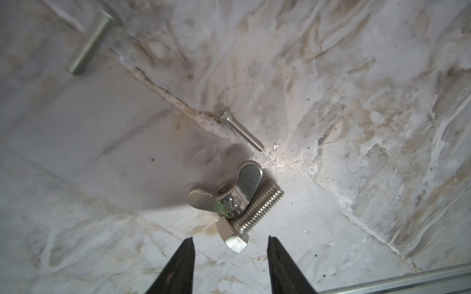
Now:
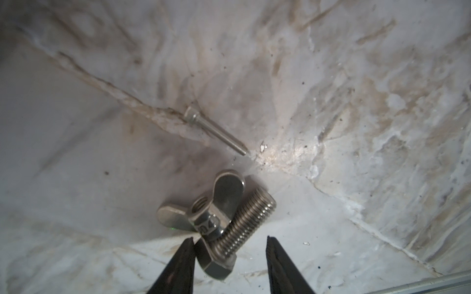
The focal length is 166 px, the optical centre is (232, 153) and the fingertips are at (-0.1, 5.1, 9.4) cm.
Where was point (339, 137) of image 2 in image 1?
[334, 142]
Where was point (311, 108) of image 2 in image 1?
[314, 118]
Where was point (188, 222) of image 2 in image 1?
[214, 202]
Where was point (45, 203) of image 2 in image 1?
[99, 182]
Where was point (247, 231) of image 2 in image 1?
[260, 212]
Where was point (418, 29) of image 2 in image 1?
[392, 66]
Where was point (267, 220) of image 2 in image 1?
[276, 206]
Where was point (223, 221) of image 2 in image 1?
[243, 202]
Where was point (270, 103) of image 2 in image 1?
[283, 113]
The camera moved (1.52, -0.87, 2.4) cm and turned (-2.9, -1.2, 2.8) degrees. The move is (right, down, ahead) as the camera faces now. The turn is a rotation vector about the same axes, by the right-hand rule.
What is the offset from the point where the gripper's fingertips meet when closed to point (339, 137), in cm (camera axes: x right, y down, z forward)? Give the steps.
In image 1: (334, 142)
Lens distortion: small
Without the rotation = (334, 142) rotated by (2.9, 1.2, -2.8) degrees = (339, 128)
Disparity in y = 128 - 137 = -9 px, too small to triangulate
Estimated depth ≈ 9.3 cm
Right of the camera = (x - centre x) × depth / focal length = (339 - 232) × 9.3 / 166 = 6.0 cm
Down from the camera = (y - centre y) × depth / focal length = (137 - 153) × 9.3 / 166 = -0.9 cm
From the fingertips = (right, down, depth) - fingertips = (6.0, -0.9, 9.3) - (-0.1, 5.1, 9.4) = (6.1, -6.0, -0.1) cm
Would the fingertips close on that exact spot? no
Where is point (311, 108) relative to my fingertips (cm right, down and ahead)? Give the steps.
In image 1: (314, 118)
Lens distortion: small
Without the rotation = (314, 118) rotated by (2.9, 1.2, -2.8) degrees = (317, 105)
Disparity in x = 317 - 311 = 6 px, too small to triangulate
Estimated depth ≈ 8.5 cm
Right of the camera = (x - centre x) × depth / focal length = (311 - 232) × 8.5 / 166 = 4.0 cm
Down from the camera = (y - centre y) × depth / focal length = (108 - 153) × 8.5 / 166 = -2.3 cm
From the fingertips = (right, down, depth) - fingertips = (4.0, -2.3, 8.5) - (-0.1, 5.1, 9.4) = (4.1, -7.4, -0.9) cm
Would the fingertips close on that exact spot? no
